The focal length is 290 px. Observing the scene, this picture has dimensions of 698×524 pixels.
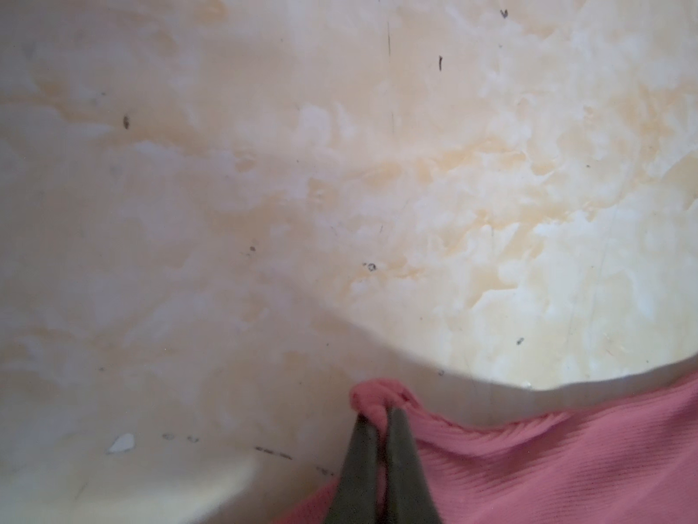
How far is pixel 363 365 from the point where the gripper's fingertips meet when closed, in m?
0.03

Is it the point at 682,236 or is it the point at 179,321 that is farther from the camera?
the point at 682,236

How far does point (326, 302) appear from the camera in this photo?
4.62 inches

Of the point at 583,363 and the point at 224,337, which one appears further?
the point at 583,363

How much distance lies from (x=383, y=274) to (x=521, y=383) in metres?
0.08

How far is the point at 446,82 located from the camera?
13.2cm

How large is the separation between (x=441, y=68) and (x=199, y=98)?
10.3cm

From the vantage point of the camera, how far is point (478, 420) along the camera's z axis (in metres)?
0.12

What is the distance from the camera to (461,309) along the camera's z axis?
4.92 inches

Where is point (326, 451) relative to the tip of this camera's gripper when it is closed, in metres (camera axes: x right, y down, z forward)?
(-0.018, 0.017, 0.020)

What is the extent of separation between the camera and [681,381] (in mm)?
137

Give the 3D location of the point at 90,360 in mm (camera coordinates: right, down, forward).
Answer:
(-83, 30, 106)

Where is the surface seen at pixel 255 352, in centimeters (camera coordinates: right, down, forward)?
(-3.3, 3.1, 11.3)

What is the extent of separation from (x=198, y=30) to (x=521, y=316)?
17.3 centimetres

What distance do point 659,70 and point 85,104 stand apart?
282mm

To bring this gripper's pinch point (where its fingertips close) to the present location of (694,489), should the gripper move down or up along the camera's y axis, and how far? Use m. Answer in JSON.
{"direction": "down", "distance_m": 0.060}

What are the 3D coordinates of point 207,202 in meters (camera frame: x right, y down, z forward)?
(-0.051, -0.020, 0.114)

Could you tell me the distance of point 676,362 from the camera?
0.14 m

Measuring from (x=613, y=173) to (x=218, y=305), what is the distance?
0.20 m

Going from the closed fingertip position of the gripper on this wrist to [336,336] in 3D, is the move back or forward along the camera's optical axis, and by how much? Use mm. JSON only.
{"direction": "forward", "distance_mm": 23}

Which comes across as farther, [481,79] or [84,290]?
[481,79]

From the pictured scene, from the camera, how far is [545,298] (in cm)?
13.1

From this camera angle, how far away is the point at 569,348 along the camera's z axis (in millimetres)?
131

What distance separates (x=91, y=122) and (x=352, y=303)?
0.356ft

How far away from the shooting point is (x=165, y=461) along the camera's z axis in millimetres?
107
